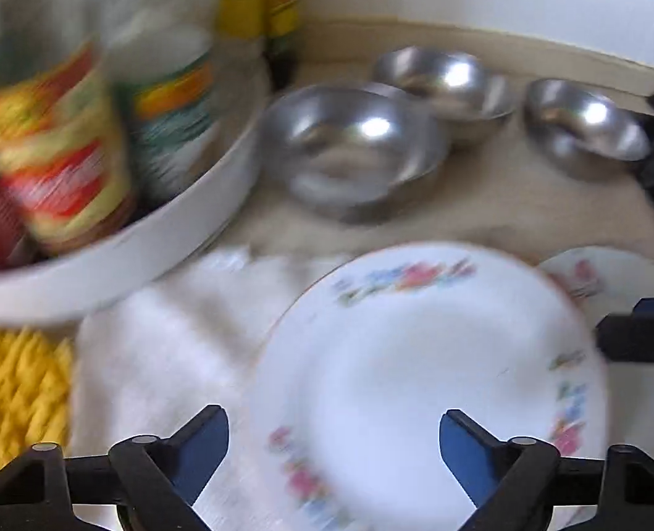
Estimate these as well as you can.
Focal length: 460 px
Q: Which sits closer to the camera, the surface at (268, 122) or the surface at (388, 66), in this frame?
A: The closer one is the surface at (268, 122).
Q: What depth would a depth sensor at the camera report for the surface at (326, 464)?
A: The camera is 18.6 cm from the surface at (326, 464).
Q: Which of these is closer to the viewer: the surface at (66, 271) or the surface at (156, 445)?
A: The nearer one is the surface at (156, 445).
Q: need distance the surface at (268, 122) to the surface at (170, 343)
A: I get 13.7 cm.
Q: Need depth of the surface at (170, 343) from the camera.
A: Close to 22.2 cm.
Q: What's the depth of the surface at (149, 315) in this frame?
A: It's roughly 23.3 cm from the lens.
